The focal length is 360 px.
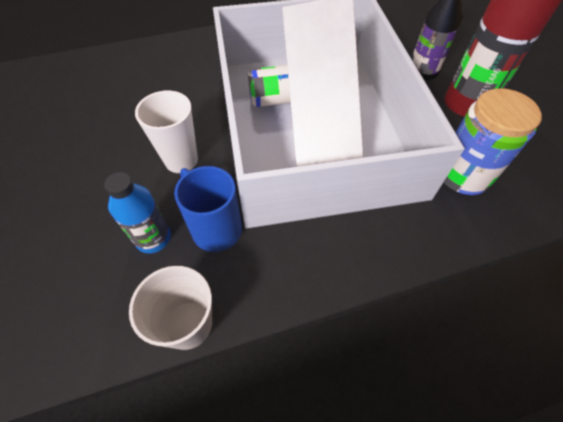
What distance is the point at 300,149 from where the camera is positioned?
0.56 m

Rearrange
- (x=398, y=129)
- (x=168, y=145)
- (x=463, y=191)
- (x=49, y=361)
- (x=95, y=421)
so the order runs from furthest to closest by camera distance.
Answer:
(x=95, y=421) > (x=398, y=129) > (x=463, y=191) > (x=168, y=145) > (x=49, y=361)

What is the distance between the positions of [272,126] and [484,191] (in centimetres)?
37.2

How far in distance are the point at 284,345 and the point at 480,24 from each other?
997mm

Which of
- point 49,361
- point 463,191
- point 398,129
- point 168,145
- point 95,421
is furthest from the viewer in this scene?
point 95,421

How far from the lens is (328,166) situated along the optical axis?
45.4 cm

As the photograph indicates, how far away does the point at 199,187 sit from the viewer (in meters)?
0.50

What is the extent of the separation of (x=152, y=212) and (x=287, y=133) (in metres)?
0.29

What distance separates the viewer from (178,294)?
0.46 metres

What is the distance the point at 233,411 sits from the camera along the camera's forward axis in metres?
1.06

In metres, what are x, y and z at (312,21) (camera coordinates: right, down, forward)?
(0.046, -0.277, 0.521)

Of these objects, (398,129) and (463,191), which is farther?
(398,129)

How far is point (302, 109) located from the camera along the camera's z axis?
0.55m

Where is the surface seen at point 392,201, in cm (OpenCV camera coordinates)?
(17.3, -1.4, 55.5)

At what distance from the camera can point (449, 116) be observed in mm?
673

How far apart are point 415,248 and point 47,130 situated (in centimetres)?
66.7

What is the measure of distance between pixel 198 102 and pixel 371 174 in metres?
0.39

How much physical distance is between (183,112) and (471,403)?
3.799 feet

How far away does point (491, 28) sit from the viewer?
54.9cm

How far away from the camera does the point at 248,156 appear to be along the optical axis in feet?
2.02

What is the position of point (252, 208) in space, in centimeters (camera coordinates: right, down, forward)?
(-4.1, -0.3, 50.1)

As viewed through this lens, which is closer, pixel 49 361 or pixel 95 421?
pixel 49 361

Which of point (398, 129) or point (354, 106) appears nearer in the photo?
point (354, 106)
